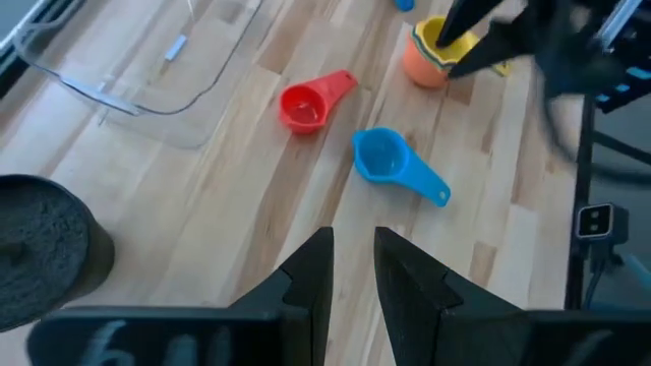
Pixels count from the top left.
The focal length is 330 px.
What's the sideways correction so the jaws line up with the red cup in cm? 3.3 to the left
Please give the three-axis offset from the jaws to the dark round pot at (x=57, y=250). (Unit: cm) 23.4 to the left, 8.7 down, 13.7 forward
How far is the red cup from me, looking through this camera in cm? 42.5
